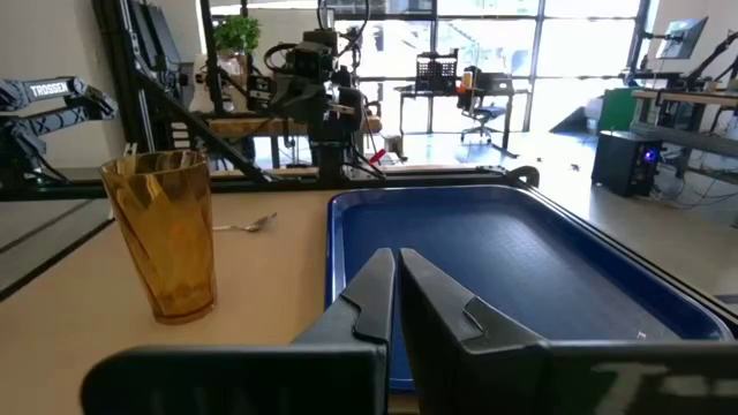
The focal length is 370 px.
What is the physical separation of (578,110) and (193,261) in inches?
209.87

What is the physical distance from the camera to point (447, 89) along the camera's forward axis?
13.923 ft

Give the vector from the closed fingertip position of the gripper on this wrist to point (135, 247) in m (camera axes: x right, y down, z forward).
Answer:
(-0.219, 0.019, 0.228)

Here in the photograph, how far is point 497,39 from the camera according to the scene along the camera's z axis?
442.3 centimetres

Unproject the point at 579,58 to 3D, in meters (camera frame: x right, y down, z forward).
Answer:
(2.594, -1.803, 4.530)

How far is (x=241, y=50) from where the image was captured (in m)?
1.812

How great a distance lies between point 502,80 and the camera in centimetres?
429.9

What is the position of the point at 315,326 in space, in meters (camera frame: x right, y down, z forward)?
(-0.009, 0.021, 0.064)

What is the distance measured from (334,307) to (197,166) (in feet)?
1.029

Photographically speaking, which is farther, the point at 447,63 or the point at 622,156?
the point at 447,63

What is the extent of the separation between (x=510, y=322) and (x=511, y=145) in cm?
480.5

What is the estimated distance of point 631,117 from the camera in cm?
360.6

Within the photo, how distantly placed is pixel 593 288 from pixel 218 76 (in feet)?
6.217

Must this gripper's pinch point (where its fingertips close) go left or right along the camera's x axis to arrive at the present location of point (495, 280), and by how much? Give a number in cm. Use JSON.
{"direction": "right", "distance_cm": 14.2}

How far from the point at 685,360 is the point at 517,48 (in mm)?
5141

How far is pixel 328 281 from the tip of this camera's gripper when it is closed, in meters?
0.307

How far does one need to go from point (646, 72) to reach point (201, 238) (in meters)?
4.884

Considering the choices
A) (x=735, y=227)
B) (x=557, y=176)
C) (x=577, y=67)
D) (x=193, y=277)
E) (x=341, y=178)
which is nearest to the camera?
(x=193, y=277)

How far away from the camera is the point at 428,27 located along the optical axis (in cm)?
433.7

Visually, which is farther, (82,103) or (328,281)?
(82,103)

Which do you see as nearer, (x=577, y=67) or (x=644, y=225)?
(x=644, y=225)

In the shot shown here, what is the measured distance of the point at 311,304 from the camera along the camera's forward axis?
402 mm

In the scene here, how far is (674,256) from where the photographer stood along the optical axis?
7.138 ft

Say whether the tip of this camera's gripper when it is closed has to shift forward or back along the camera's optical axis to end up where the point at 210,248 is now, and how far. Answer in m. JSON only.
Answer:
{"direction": "forward", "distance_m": 0.272}

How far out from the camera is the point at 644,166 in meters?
3.064

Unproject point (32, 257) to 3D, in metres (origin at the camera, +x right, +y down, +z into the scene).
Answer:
(-0.451, 0.070, 0.502)

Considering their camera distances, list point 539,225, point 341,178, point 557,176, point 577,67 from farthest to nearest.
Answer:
point 577,67
point 557,176
point 341,178
point 539,225
